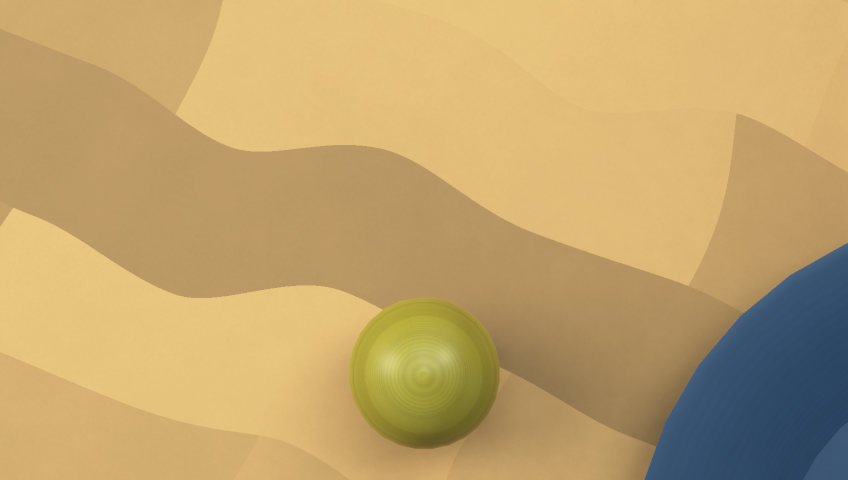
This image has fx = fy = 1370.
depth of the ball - 0.31 m
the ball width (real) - 0.04 m
